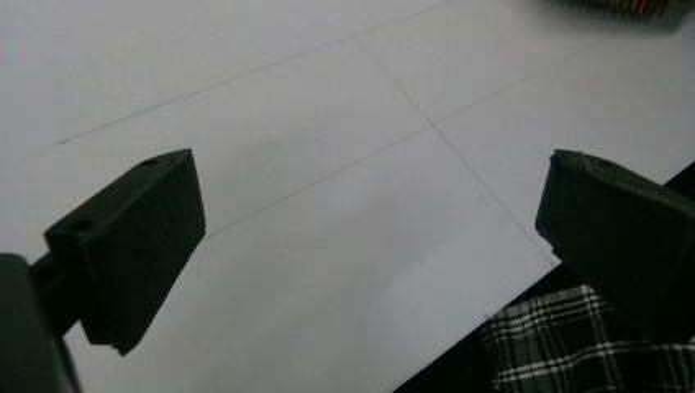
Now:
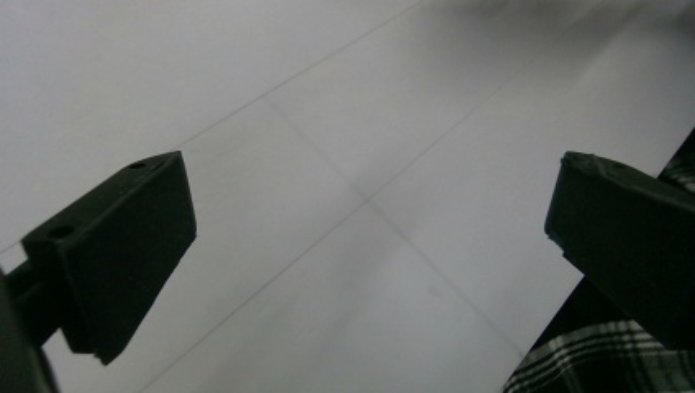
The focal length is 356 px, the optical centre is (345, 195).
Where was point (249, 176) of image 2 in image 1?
[337, 91]
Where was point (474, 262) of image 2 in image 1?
[518, 187]
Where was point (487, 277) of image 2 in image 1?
[528, 200]
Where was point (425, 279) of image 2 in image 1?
[473, 191]
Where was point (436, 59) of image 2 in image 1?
[506, 32]
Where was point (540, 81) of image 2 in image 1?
[599, 61]
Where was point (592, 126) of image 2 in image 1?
[644, 104]
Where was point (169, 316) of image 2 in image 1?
[263, 176]
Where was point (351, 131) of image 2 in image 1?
[424, 73]
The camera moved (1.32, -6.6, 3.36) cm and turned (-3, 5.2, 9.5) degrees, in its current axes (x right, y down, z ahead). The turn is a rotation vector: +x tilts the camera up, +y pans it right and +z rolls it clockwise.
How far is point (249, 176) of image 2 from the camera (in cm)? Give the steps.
Same point in image 1: (337, 91)
Lens distortion: small
Without the rotation = (337, 91) rotated by (3, -5.2, -9.5) degrees = (285, 75)
Shift in y = 75 - 176 = -101 px
Pixels from centre = 75 - 195 = -120 px
Depth = (focal length · move down - pixels from centre · move ahead) / shift = (356 · (-6.6) - (-120) · 3.36) / (-101) = (-2349.6 - (-403.2)) / (-101) = -1946.4 / (-101) = 19.3 cm
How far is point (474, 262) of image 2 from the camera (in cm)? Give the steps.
Same point in image 1: (518, 187)
Lens distortion: small
Without the rotation = (518, 187) rotated by (3, -5.2, -9.5) degrees = (475, 144)
Shift in y = 144 - 262 = -118 px
Pixels from centre = 144 - 195 = -51 px
Depth = (focal length · move down - pixels from centre · move ahead) / shift = (356 · (-6.6) - (-51) · 3.36) / (-118) = (-2349.6 - (-171.36)) / (-118) = -2178.24 / (-118) = 18.5 cm
